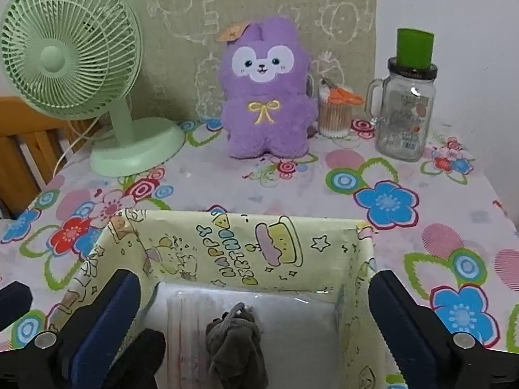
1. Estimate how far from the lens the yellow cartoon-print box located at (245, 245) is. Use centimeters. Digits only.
23.6
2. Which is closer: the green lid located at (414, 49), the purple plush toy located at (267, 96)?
green lid
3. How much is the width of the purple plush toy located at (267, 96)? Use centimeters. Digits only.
12.7
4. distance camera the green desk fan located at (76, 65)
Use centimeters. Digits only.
31.8
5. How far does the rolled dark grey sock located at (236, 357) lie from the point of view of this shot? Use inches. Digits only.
7.0
